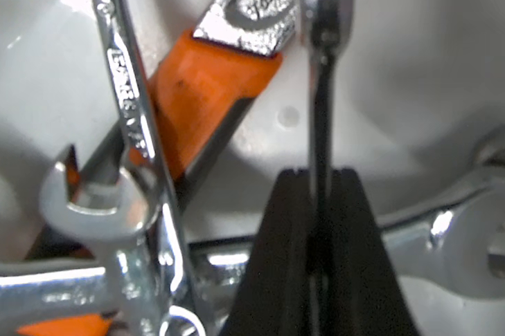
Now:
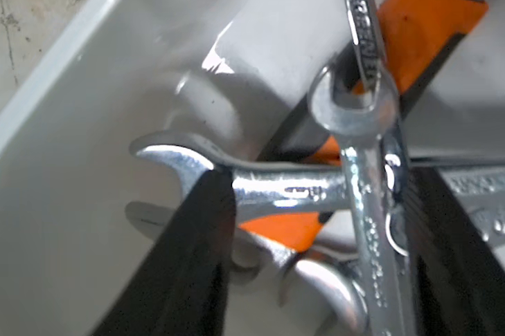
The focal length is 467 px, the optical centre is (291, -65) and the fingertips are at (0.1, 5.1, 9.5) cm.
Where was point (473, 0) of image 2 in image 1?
[263, 56]
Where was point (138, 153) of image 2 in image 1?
out of view
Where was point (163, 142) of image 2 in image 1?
out of view
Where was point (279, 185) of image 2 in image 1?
[40, 290]
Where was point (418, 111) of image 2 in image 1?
[215, 184]
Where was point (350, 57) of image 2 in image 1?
[119, 133]
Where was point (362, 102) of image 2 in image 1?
[109, 201]
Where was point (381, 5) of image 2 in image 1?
[151, 68]
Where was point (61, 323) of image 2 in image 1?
out of view
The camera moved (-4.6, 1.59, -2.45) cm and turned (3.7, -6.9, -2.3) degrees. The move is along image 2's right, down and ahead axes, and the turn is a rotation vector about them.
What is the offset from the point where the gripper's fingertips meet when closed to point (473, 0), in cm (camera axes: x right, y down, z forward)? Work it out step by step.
Same point in image 1: (263, 56)
Lens distortion: small
Without the rotation = (263, 56) rotated by (-3.7, 6.9, 2.3) degrees = (314, 89)
Disparity in x = 314 - 473 = -159 px
Pixels from centre = 314 - 291 = 23 px
Depth = (focal length * move right - pixels from centre * move ahead) / disparity = (467 * (-4.6) - 23 * (-2.45)) / (-159) = (-2148.2 - (-56.35)) / (-159) = -2091.85 / (-159) = 13.2 cm
Right of the camera = (x - centre x) * depth / focal length = (473 - 291) * 13.2 / 467 = 5.1 cm
Down from the camera = (y - centre y) * depth / focal length = (0 - (-65)) * 13.2 / 467 = 1.8 cm
Offset = (right, down, depth) - fingertips = (5.1, 1.8, 13.2) - (0.1, 5.1, 9.5) = (5.0, -3.3, 3.7) cm
If I closed now, would that point be between the fingertips? no
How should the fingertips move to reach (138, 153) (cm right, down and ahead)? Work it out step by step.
Same point in image 1: out of view, so can't triangulate
Depth ~ 14.2 cm
Right of the camera ~ -4.6 cm
Down from the camera ~ 6.2 cm
Offset = (right, down, depth) - fingertips = (-4.6, 6.2, 14.2) - (0.1, 5.1, 9.5) = (-4.7, 1.1, 4.7) cm
If I closed now, would that point be between the fingertips? no
